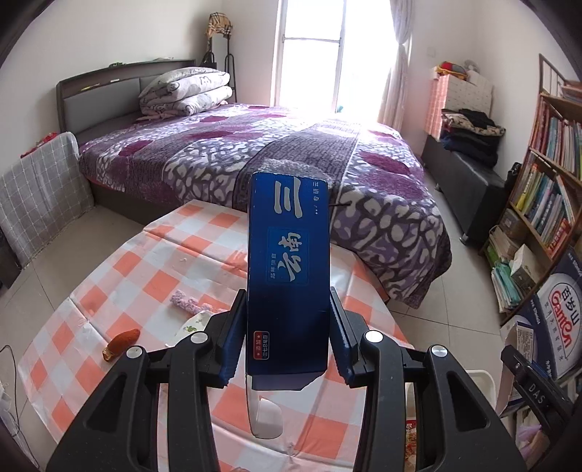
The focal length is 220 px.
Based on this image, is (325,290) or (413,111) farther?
(413,111)

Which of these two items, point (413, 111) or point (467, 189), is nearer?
point (467, 189)

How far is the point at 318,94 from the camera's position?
212.0 cm

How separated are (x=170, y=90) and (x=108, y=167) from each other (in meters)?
0.846

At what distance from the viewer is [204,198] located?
607 mm

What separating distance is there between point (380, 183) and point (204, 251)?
462 mm

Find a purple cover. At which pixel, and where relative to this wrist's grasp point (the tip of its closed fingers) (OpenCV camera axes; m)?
[255, 153], offset (-0.092, -0.291, 0.486)

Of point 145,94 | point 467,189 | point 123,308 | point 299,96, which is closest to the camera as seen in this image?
point 123,308

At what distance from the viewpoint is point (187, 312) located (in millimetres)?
327

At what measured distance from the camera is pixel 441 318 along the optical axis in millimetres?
625

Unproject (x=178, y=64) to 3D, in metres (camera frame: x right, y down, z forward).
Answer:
(-1.058, -1.719, 1.485)

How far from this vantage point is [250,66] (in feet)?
6.641

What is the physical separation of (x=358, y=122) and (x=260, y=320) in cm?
159.5

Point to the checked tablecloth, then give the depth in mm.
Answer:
(153, 254), 404 mm

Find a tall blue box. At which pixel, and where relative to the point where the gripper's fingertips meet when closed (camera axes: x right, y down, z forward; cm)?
[289, 261], offset (0.2, -2.5, -3.0)

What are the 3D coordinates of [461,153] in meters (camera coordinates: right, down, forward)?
(1.228, -0.613, 1.126)

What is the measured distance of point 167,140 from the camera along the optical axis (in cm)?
77.6

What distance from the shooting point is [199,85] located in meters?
1.307

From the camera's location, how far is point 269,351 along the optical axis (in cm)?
9.1

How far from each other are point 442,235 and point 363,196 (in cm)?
23.2

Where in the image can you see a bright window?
[313,47]
